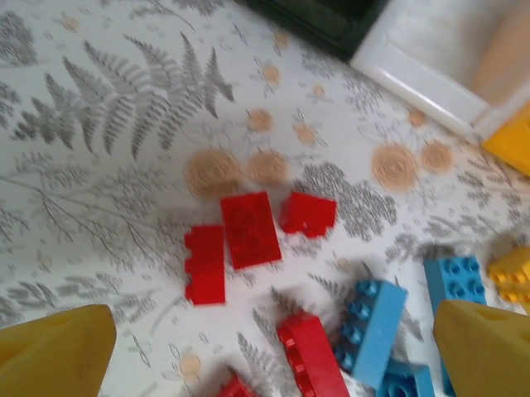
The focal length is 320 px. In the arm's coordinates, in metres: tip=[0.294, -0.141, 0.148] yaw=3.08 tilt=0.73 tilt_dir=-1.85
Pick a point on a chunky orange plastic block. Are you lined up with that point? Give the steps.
Chunky orange plastic block: pixel (508, 144)
Going straight down, the gripper lands at: (236, 299)
Offset right in the picture: about 0.202 m
Offset up in the picture: about 0.110 m
Picture right, in the arm's axes = (cos(yaw), sin(yaw)) = (cos(3.08), sin(3.08)) = (-0.998, 0.062)
Picture up, in the arm's axes = (-sin(yaw), cos(yaw)) = (-0.062, -0.998)
Move = offset right * picture right + offset up * picture up = 0.202 * (-0.998, 0.062) + 0.110 * (-0.062, -0.998) = (-0.208, -0.097) m
Target = tip + move = (0.294, -0.141) + (-0.208, -0.097) = (0.086, -0.238) m
Length of the move = sqrt((-0.208)^2 + (-0.097)^2) = 0.230 m
Lined up (within 0.02 m)? 0.230 >= 0.02, so no
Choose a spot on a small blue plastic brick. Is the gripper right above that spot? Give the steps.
Small blue plastic brick: pixel (363, 349)
Going straight down, the gripper lands at: (236, 299)
Offset right in the picture: about 0.076 m
Offset up in the picture: about -0.029 m
Picture right, in the arm's axes = (cos(yaw), sin(yaw)) = (cos(3.08), sin(3.08)) = (-0.998, 0.062)
Picture up, in the arm's axes = (-sin(yaw), cos(yaw)) = (-0.062, -0.998)
Move = offset right * picture right + offset up * picture up = 0.076 * (-0.998, 0.062) + (-0.029) * (-0.062, -0.998) = (-0.074, 0.034) m
Target = tip + move = (0.294, -0.141) + (-0.074, 0.034) = (0.220, -0.107) m
Length of the move = sqrt((-0.074)^2 + 0.034^2) = 0.081 m
Lined up (within 0.02 m)? 0.081 >= 0.02, so no
